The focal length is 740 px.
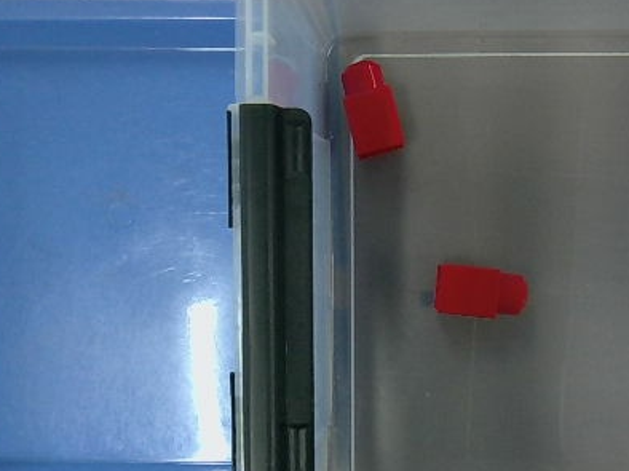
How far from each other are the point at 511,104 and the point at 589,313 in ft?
0.491

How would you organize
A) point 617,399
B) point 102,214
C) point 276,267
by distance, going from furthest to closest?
point 102,214 > point 617,399 > point 276,267

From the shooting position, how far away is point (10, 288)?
0.527 m

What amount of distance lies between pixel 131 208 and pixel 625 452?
37.6cm

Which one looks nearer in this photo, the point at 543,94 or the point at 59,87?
the point at 543,94

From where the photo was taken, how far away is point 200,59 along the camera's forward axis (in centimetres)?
51.5

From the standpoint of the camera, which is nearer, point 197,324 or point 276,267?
point 276,267

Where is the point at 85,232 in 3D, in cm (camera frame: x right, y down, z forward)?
(-15.7, -0.2, 52.2)

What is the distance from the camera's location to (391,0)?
49.7 cm

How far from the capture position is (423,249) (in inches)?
19.47

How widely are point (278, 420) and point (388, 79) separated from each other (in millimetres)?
256

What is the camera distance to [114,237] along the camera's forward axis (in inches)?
20.50

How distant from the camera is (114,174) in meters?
0.521

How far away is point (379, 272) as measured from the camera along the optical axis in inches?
19.57

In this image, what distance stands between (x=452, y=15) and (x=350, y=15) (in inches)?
2.66

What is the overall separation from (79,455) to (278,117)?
1.033ft

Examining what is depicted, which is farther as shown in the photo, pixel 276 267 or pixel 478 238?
pixel 478 238

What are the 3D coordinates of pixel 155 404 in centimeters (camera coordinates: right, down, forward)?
(-11.1, 11.8, 51.7)

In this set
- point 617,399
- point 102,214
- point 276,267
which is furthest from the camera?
point 102,214

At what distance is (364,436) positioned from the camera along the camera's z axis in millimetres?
498

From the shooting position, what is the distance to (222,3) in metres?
0.489

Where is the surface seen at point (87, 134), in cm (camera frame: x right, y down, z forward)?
(-15.5, -6.8, 52.2)

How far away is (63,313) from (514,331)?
12.26 inches
